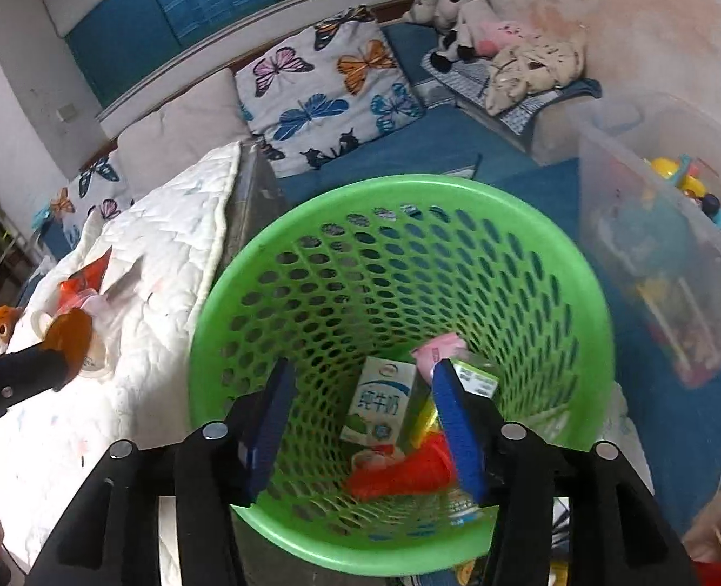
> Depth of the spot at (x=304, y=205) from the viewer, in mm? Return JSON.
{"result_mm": 268}
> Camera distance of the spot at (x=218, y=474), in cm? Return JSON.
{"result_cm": 6.3}
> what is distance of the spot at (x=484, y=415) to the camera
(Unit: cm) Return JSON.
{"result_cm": 8.4}
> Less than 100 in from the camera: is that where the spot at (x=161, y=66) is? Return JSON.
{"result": true}
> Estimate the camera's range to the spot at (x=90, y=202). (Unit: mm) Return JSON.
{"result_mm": 1027}
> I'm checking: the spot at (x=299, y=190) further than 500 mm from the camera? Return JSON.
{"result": true}
